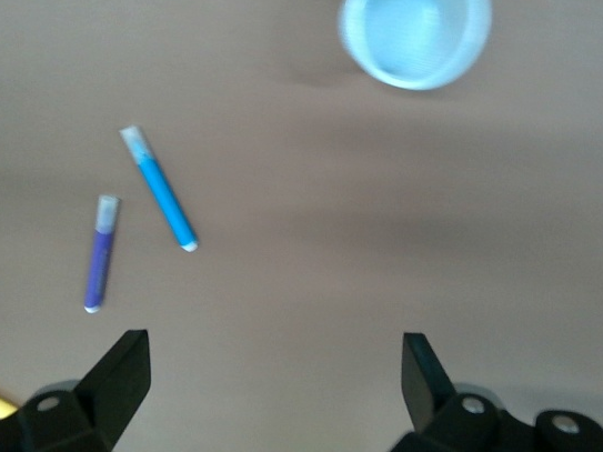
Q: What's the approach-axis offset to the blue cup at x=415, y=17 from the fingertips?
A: 21.5 centimeters
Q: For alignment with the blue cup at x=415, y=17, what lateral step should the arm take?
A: right: 10.2 centimeters
